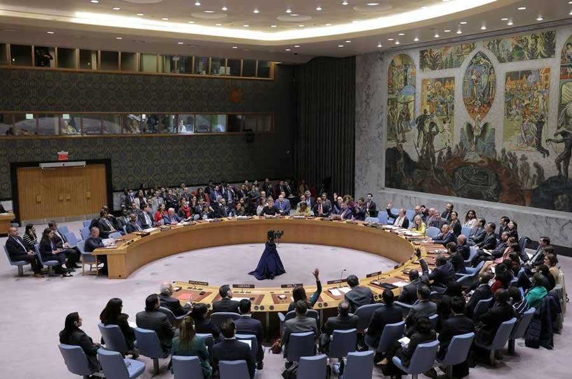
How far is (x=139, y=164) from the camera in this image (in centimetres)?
1981

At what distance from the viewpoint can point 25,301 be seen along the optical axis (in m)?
10.1

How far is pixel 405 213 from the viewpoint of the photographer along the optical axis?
14.5 meters

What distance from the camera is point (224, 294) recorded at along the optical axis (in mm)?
7457

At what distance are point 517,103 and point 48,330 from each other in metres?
12.4

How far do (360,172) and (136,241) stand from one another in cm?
1016

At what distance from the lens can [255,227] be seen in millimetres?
15141

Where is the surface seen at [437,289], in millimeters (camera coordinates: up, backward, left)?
(-1534, -8227, -2323)

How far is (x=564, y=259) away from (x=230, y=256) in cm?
825

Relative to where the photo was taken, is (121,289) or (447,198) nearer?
(121,289)

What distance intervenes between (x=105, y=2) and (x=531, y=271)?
438 inches

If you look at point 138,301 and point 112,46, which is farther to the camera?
point 112,46

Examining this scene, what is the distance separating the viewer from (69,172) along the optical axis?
60.7ft

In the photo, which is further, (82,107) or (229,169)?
(229,169)

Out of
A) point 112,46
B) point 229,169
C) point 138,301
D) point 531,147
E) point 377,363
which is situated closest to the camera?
point 377,363

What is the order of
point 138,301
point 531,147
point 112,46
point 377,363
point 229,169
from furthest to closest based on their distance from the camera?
point 229,169
point 112,46
point 531,147
point 138,301
point 377,363

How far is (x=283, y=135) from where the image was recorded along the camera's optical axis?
2344 centimetres

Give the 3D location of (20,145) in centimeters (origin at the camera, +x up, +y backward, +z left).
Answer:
(142, -1745, 865)

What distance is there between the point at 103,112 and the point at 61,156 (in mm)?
2098

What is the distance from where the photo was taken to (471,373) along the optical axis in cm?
705

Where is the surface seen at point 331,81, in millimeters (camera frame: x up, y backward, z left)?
(4227, -20938, -1773)

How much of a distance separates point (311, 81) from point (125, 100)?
24.5 ft

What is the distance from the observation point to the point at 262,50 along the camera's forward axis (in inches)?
776
